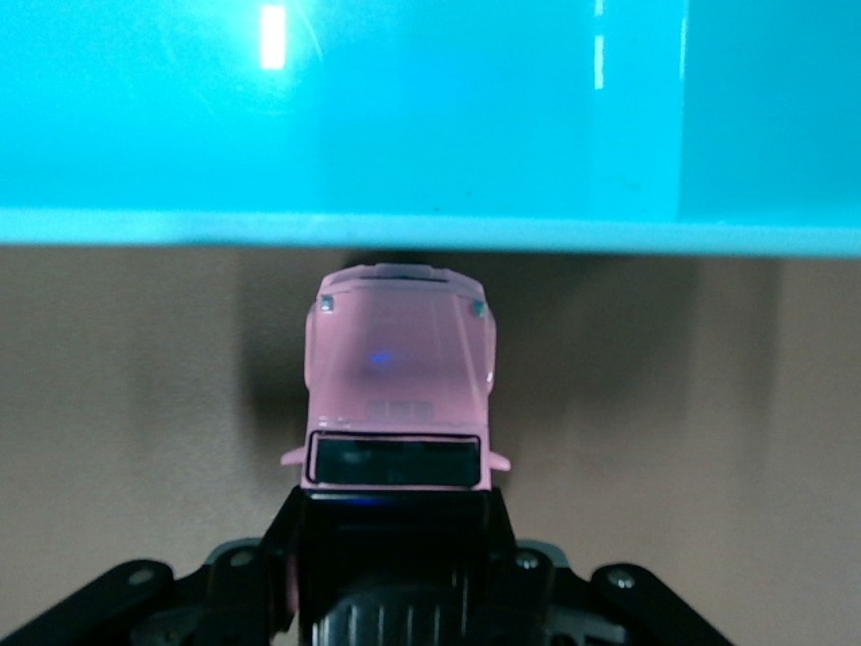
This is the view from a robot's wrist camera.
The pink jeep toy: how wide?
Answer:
1.9 in
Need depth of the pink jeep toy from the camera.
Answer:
5.3 in
